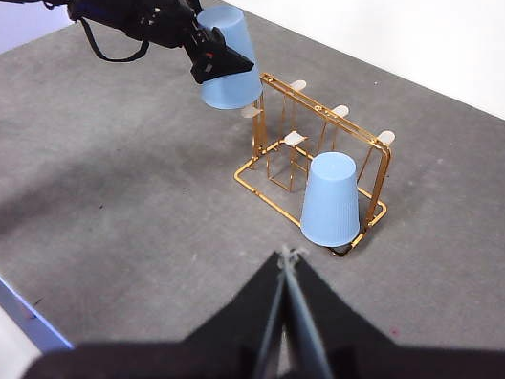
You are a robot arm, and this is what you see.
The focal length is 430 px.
> Please estimate the real-world length of the ribbed light-blue plastic cup at <330, 213>, taking its longest visible dimension. I need it in m.
0.126 m
> Depth estimate for the ribbed light-blue plastic cup at <330, 213>, please. I need it in m.
0.540 m
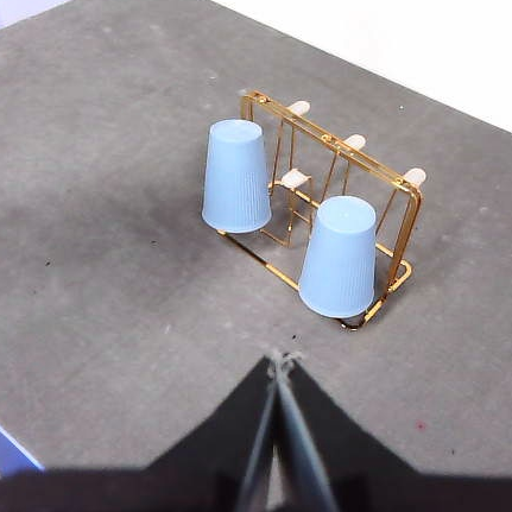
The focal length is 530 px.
> Depth estimate for the ribbed light-blue plastic cup at <238, 201>, please. I need it in m.
0.556 m
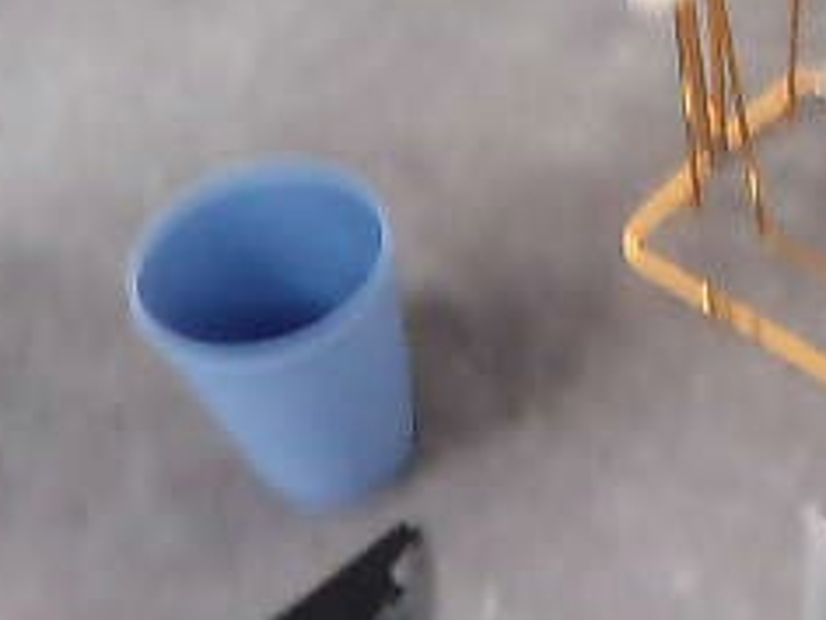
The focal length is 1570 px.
> Depth estimate for the blue cup at <264, 288>, please. I need it in m.
0.554 m
